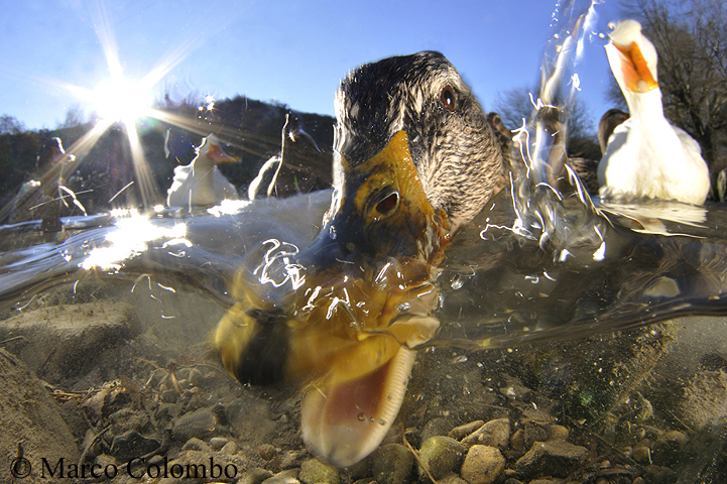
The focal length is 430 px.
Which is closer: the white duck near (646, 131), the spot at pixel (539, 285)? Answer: spot at pixel (539, 285)
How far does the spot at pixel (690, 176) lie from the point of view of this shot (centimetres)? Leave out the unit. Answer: 76.0
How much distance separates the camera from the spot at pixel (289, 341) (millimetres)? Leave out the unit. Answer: 407
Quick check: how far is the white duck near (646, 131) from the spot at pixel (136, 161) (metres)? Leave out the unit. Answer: 1.122
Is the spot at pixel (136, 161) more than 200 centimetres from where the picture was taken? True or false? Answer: False.
